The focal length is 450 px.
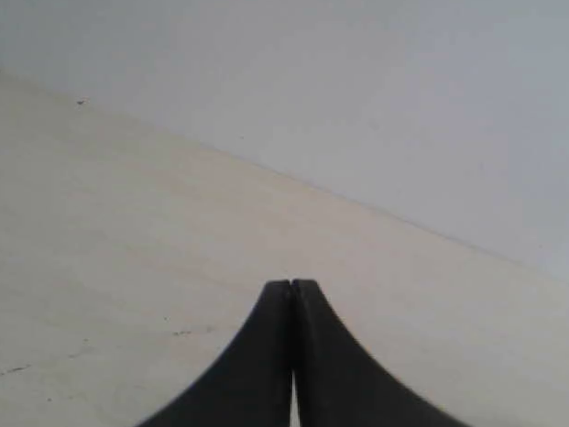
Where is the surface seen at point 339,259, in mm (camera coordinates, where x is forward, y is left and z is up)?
(555, -67, -57)

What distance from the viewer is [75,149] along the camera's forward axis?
0.54 m

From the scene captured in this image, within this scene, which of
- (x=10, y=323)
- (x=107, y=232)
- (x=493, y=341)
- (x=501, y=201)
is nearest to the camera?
(x=10, y=323)

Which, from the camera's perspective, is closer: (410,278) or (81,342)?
(81,342)

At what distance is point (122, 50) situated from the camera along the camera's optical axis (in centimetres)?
60.8

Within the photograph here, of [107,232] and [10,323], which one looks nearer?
[10,323]

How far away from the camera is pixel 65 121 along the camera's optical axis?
0.58 m

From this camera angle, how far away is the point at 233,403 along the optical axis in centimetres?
6.6

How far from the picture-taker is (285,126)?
0.65 m

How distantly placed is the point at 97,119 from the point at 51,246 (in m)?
0.28

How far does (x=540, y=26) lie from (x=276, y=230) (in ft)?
1.37

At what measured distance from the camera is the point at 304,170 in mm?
688

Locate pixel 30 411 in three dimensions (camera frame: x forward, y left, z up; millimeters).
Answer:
(278, 152, -118)

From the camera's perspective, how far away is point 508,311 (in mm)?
610

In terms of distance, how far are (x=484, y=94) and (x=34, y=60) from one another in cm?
61.9

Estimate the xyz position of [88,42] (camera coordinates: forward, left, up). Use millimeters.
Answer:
(605, 264, 230)

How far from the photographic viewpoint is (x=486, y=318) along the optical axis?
574mm

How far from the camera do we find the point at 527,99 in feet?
2.00

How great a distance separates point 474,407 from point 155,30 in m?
0.57

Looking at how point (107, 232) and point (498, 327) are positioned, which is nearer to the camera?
point (107, 232)

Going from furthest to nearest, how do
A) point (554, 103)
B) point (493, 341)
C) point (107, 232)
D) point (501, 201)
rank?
point (501, 201), point (554, 103), point (493, 341), point (107, 232)

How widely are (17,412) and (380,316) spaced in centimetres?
33.9

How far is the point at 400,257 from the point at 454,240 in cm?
16.3
